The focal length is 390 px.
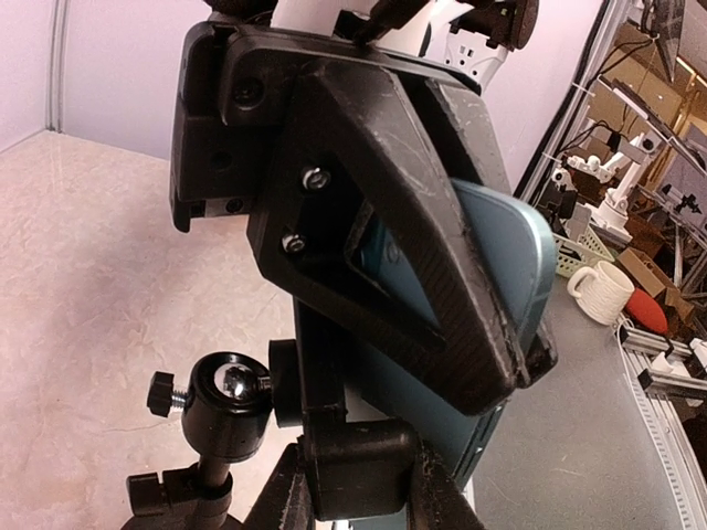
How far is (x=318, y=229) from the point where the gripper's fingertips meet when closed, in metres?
0.061

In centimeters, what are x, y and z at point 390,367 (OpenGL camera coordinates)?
(0.9, -2.7, -10.0)

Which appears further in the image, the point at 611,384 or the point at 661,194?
the point at 661,194

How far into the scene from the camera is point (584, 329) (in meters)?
0.603

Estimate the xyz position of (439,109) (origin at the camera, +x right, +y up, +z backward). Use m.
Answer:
(0.021, 0.038, -0.089)

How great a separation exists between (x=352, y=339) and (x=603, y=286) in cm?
67.1

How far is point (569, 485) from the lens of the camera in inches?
13.28

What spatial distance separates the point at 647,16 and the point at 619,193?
2.963 ft

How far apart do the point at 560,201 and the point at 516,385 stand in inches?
33.63

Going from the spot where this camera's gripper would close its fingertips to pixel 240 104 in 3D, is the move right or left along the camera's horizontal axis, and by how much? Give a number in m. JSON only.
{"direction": "left", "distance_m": 0.027}

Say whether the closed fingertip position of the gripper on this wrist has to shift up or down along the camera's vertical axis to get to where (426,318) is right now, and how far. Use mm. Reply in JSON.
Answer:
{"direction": "up", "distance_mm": 39}

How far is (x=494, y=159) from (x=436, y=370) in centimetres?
5.1

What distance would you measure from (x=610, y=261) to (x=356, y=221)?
0.784m

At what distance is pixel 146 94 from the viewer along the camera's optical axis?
641mm

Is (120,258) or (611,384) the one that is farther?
(611,384)

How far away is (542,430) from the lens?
1.301 ft

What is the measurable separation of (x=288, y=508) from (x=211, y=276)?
0.414 m

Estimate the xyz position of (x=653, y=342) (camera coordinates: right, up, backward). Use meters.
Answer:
(0.595, -0.153, -0.609)

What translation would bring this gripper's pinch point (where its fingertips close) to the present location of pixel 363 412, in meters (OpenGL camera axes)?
(0.001, 0.009, -0.012)

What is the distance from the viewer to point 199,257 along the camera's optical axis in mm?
465

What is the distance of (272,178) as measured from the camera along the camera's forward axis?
97 mm

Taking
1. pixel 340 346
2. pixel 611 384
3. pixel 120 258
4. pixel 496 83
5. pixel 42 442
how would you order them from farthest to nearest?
pixel 496 83
pixel 611 384
pixel 120 258
pixel 42 442
pixel 340 346

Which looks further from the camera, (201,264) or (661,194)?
(661,194)

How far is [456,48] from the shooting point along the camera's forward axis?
0.377 m

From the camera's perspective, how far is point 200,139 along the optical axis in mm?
87

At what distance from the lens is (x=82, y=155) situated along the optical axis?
569 mm

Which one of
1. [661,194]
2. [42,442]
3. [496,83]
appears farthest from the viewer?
[661,194]
